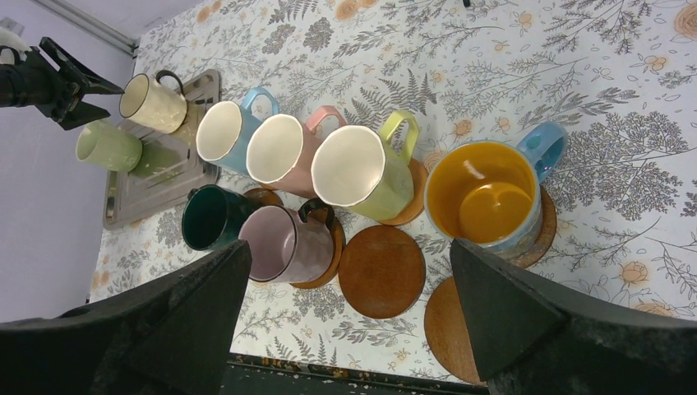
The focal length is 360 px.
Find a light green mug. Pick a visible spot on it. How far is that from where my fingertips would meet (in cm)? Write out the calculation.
Where the fingertips would meet: pixel (350, 245), depth ≈ 14.9 cm
Light green mug: pixel (109, 148), depth ≈ 69.0 cm
Ahead = object depth − fingertip depth = 69.0 − 14.9 = 54.1 cm
Right of the fingertips ≈ -47.4 cm
Down from the fingertips ≈ -12.2 cm
Straight-line distance = √(ahead² + right² + down²) = √(54.1² + (-47.4)² + (-12.2)²) = 73.0 cm
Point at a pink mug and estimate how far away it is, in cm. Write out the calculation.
Position in the image: (308, 243)
Edge pixels: (283, 207), (295, 281)
Apparent size = √((295 − 283)² + (281 − 207)²) = 75 px
Actual size ≈ 8.6 cm
Distance = focal length × actual size / apparent size = 360 × 8.6 / 75 = 41.3 cm
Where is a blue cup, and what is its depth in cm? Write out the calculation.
Position in the image: (228, 125)
Edge pixels: (216, 165), (253, 88)
Apparent size = √((253 − 216)² + (165 − 88)²) = 85 px
Actual size ≈ 11.0 cm
Distance = focal length × actual size / apparent size = 360 × 11.0 / 85 = 46.6 cm
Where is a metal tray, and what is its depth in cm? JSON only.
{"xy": [149, 189], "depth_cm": 70.9}
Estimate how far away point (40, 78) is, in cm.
52.2
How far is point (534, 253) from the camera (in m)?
0.345
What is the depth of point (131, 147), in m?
0.730
